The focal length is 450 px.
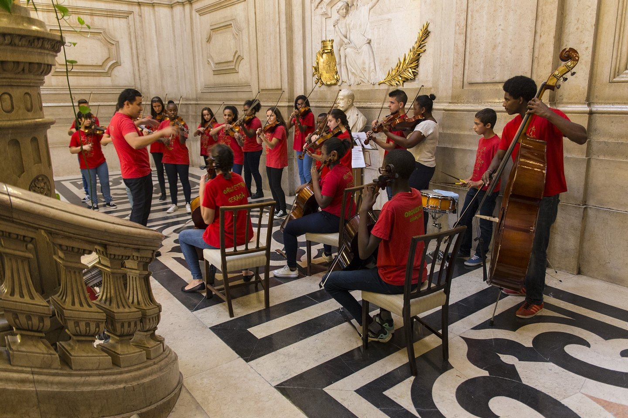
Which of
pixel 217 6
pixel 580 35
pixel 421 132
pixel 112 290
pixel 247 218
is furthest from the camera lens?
pixel 217 6

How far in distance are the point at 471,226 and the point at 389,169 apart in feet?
7.94

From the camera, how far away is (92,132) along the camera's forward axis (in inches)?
260

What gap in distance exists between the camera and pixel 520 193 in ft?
10.0

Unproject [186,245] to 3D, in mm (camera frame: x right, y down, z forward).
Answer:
(-1104, 315, 3910)

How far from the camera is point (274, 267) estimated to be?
15.0ft

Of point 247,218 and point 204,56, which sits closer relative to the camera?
point 247,218

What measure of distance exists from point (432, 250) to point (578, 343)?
6.23 ft

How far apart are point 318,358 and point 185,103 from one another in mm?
9445

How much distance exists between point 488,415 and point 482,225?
2436 mm

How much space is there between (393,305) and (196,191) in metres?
6.32

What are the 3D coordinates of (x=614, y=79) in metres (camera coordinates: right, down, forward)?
(2.56, -1.10, 3.86)

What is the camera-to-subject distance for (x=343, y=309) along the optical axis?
11.4ft

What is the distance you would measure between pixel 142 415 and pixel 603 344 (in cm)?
294

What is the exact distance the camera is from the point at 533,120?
3.31 m

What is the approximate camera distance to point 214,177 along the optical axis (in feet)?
12.0

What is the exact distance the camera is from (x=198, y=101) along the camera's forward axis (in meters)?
10.8

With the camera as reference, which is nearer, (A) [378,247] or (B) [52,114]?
(A) [378,247]

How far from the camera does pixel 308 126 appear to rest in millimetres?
6719

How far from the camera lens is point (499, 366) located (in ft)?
9.30

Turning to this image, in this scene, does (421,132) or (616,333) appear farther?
(421,132)

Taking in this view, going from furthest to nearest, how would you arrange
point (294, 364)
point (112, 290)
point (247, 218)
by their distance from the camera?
point (247, 218) > point (294, 364) > point (112, 290)

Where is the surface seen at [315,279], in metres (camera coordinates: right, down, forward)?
(0.02, 0.66, 4.25)
